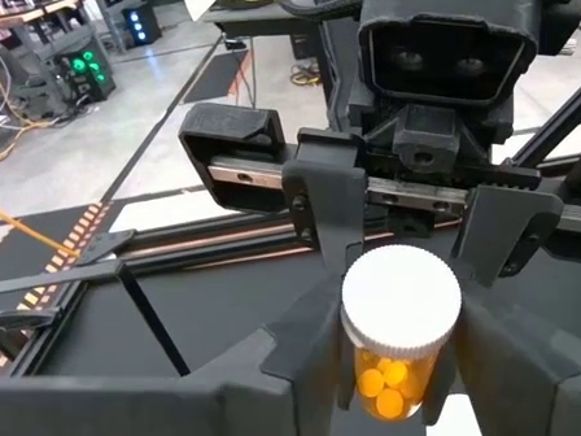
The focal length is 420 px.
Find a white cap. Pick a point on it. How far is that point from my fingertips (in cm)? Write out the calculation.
Where the fingertips would meet: at (394, 301), depth ≈ 11.0 cm
White cap: at (401, 290), depth ≈ 9.4 cm
Forward = object depth - fingertip depth = 9.4 - 11.0 = -1.6 cm
Right of the fingertips ≈ 0.0 cm
Down from the fingertips ≈ -0.5 cm
Total distance = √(forward² + right² + down²) = √((-1.6)² + 0.0² + (-0.5)²) = 1.7 cm
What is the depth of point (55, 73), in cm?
375.8
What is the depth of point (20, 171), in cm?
307.7
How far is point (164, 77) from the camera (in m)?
4.390
